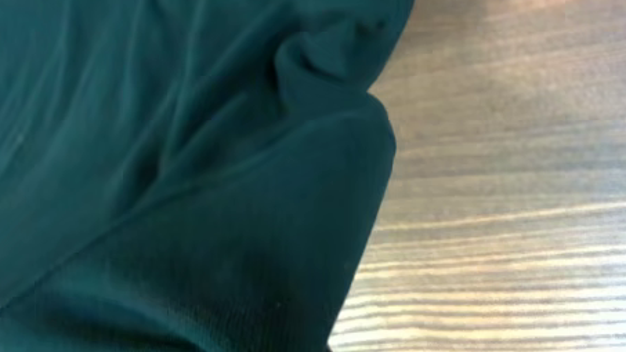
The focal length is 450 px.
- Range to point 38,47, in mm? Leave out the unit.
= 356
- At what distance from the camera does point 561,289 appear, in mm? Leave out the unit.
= 280
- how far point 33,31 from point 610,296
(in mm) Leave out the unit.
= 456
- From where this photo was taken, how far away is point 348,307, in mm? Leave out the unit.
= 319
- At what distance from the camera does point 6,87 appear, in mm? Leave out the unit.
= 367
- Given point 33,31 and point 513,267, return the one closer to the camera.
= point 513,267
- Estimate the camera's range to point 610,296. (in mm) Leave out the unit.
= 274
